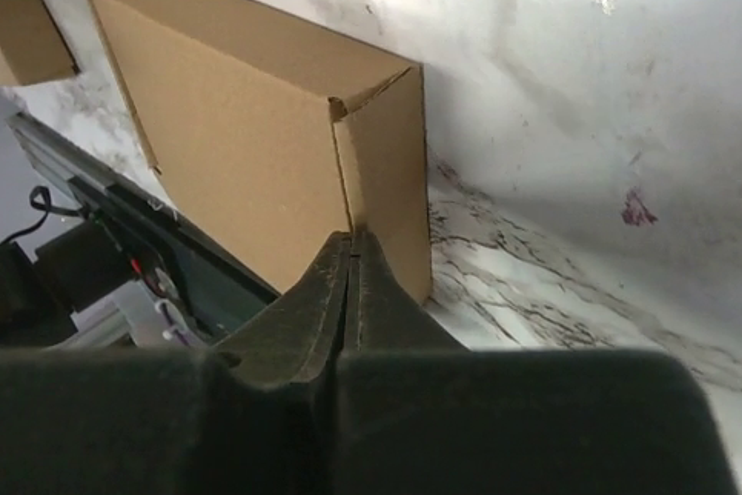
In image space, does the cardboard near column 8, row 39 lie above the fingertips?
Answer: yes
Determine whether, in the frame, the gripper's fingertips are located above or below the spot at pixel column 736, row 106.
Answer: below
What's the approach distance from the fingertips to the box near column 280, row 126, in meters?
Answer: 0.022
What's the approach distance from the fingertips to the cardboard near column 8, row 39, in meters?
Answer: 0.190
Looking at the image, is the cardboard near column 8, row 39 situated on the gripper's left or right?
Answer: left
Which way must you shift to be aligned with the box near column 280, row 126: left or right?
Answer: left
